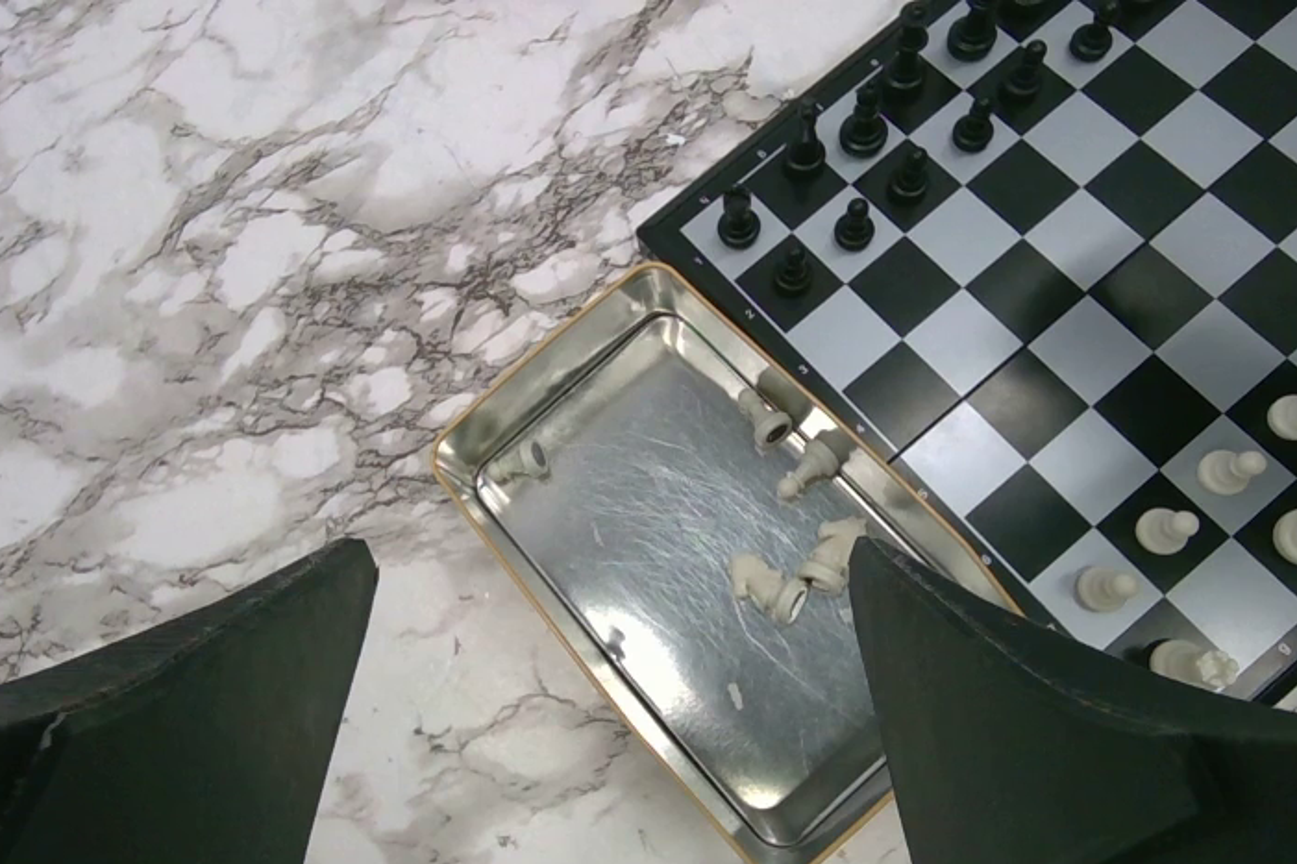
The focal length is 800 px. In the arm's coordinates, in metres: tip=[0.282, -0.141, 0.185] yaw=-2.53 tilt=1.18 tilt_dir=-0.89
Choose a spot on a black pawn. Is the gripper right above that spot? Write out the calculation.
Black pawn: pixel (741, 221)
Where the gripper would land: (689, 629)
Offset right in the picture ≈ 0.027 m
Offset up in the picture ≈ 0.155 m
Picture right, in the arm's axes = (cos(yaw), sin(yaw)) = (cos(-2.53), sin(-2.53)) = (-0.819, -0.574)
Picture up, in the arm's axes = (-sin(yaw), cos(yaw)) = (0.574, -0.819)
Move = offset right × picture right + offset up × picture up = 0.027 × (-0.819, -0.574) + 0.155 × (0.574, -0.819) = (0.067, -0.142) m
New position = tip + move = (0.282, -0.141) + (0.067, -0.142) = (0.349, -0.283) m
Distance to move = √(0.067² + (-0.142)²) = 0.157 m
Lined up (within 0.02 m)? 0.157 ≥ 0.02, so no
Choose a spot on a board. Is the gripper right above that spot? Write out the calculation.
Board: pixel (1138, 267)
Where the gripper would land: (689, 629)
Offset right in the picture ≈ 0.175 m
Offset up in the picture ≈ 0.130 m
Picture right, in the arm's axes = (cos(yaw), sin(yaw)) = (cos(-2.53), sin(-2.53)) = (-0.819, -0.574)
Picture up, in the arm's axes = (-sin(yaw), cos(yaw)) = (0.574, -0.819)
Move = offset right × picture right + offset up × picture up = 0.175 × (-0.819, -0.574) + 0.130 × (0.574, -0.819) = (-0.069, -0.207) m
New position = tip + move = (0.282, -0.141) + (-0.069, -0.207) = (0.213, -0.348) m
Distance to move = √((-0.069)² + (-0.207)²) = 0.218 m
Lined up (within 0.02 m)? 0.218 ≥ 0.02, so no
